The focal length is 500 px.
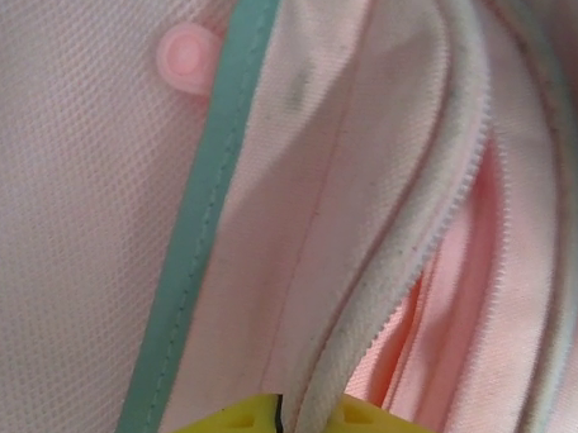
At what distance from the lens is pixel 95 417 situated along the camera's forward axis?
0.115 m

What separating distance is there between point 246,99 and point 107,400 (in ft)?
0.255

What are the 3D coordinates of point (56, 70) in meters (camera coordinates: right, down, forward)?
(-0.052, -0.033, 0.112)

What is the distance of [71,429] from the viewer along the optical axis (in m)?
0.113

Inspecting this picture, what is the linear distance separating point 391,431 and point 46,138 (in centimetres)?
9.4

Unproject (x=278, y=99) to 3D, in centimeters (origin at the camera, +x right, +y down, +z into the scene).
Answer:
(-0.2, -2.6, 11.4)

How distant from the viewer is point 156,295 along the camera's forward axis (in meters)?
0.117

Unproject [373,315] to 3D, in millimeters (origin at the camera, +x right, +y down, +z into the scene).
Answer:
(13, 15, 77)

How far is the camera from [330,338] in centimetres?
7.8

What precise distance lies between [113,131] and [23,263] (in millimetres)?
36

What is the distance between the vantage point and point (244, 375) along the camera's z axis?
0.382 feet

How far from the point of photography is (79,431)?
4.48 inches

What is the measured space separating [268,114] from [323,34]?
21mm

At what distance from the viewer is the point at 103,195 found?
11.5 centimetres

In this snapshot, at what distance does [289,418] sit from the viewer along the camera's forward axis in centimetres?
7.7

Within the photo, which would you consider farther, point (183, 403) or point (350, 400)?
point (183, 403)

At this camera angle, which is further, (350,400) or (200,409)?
(200,409)

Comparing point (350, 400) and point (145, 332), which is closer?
point (350, 400)

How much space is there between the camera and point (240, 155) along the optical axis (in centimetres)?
11.5

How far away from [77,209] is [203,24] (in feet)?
0.167
